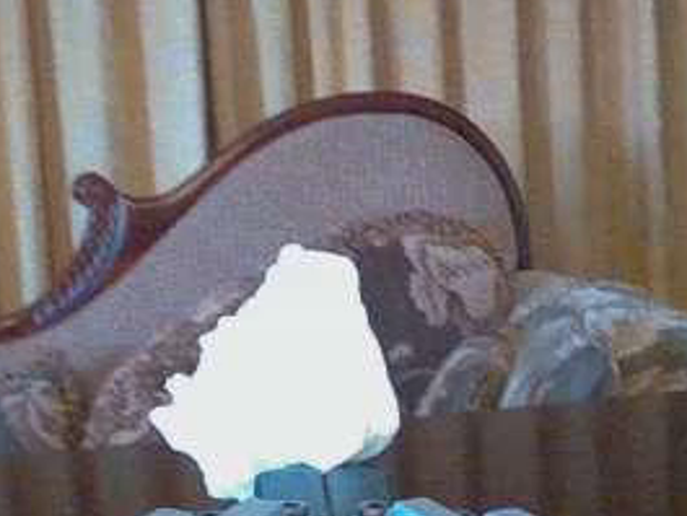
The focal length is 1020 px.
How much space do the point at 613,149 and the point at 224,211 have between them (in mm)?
1175

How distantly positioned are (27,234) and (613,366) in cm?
162.5

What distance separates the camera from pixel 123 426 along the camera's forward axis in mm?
1574

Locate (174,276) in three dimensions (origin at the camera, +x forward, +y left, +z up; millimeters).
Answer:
(1840, 308, -33)

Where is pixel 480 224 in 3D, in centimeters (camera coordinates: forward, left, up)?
(190.9, -25.2, 6.3)

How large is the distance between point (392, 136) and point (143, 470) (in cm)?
133.1

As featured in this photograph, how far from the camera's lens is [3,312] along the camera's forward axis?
7.787ft

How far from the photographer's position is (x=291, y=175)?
1.872 metres

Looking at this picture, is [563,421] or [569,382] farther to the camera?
[569,382]

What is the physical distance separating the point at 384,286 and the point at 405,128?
0.393 meters

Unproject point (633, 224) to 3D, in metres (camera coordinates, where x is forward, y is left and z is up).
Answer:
(2.621, -0.729, 0.086)

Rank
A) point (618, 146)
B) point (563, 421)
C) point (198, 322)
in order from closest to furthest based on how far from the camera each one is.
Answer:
point (563, 421) → point (198, 322) → point (618, 146)

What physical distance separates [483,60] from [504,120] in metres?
0.155

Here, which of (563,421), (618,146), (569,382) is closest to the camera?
(563,421)

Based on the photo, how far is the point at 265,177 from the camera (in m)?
1.876

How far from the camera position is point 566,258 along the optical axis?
2.594 m

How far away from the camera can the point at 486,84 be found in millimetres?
2525

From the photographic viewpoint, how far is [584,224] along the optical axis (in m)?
2.605

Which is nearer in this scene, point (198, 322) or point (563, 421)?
point (563, 421)

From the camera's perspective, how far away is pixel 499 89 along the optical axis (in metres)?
2.530

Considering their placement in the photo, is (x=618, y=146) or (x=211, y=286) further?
(x=618, y=146)

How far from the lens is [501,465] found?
639 millimetres

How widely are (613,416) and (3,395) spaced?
1184 mm
